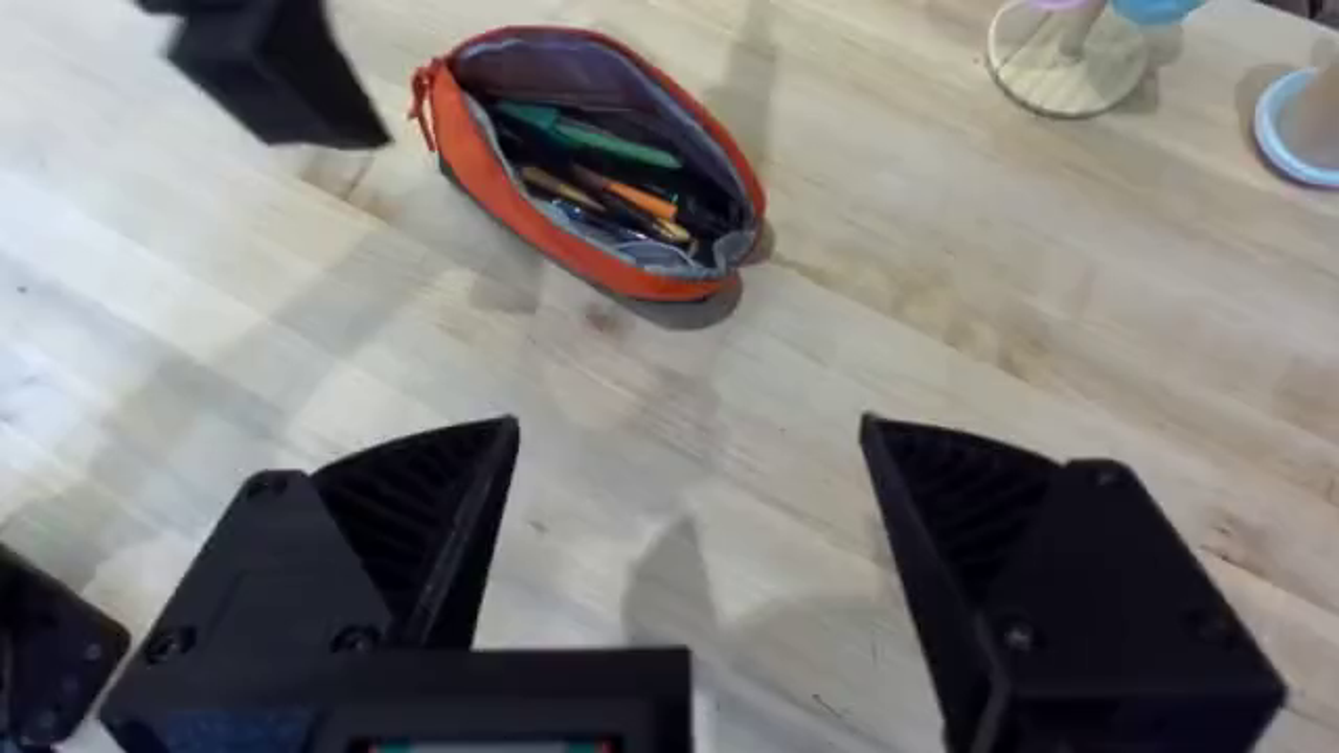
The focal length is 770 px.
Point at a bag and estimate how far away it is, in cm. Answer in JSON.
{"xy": [532, 76], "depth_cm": 45.2}
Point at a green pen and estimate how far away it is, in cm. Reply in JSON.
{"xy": [570, 132], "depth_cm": 48.0}
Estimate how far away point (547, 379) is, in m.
0.475
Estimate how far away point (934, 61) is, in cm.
51.4
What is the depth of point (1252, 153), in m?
0.481
